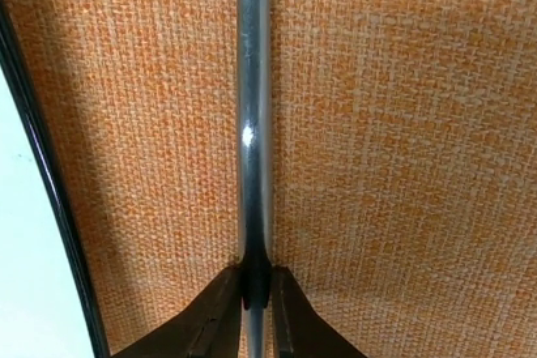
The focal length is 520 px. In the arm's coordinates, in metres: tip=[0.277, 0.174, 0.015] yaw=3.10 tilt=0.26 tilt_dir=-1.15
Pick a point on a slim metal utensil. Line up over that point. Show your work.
Slim metal utensil: at (254, 99)
Spot straight below the gripper: (255, 278)
Offset right in the picture ≈ 0.003 m
Offset up in the picture ≈ 0.058 m
Picture right, in the arm's axes = (cos(yaw), sin(yaw)) = (cos(3.10), sin(3.10)) = (-0.999, 0.042)
Picture up, in the arm's axes = (-sin(yaw), cos(yaw)) = (-0.042, -0.999)
Move = offset right × picture right + offset up × picture up = 0.003 × (-0.999, 0.042) + 0.058 × (-0.042, -0.999) = (-0.005, -0.058) m
Target = tip + move = (0.277, 0.174) + (-0.005, -0.058) = (0.272, 0.116) m
Length of the move = √((-0.005)² + (-0.058)²) = 0.058 m
Already lined up (within 0.02 m)? 0.058 ≥ 0.02, so no
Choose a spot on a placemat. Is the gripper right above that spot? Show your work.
Placemat: at (434, 126)
Spot straight below the gripper: (255, 278)
Offset right in the picture ≈ 0.041 m
Offset up in the picture ≈ 0.055 m
Picture right, in the arm's axes = (cos(yaw), sin(yaw)) = (cos(3.10), sin(3.10)) = (-0.999, 0.042)
Picture up, in the arm's axes = (-sin(yaw), cos(yaw)) = (-0.042, -0.999)
Move = offset right × picture right + offset up × picture up = 0.041 × (-0.999, 0.042) + 0.055 × (-0.042, -0.999) = (-0.043, -0.053) m
Target = tip + move = (0.277, 0.174) + (-0.043, -0.053) = (0.234, 0.121) m
Length of the move = √((-0.043)² + (-0.053)²) = 0.068 m
Lined up (within 0.02 m)? 0.068 ≥ 0.02, so no
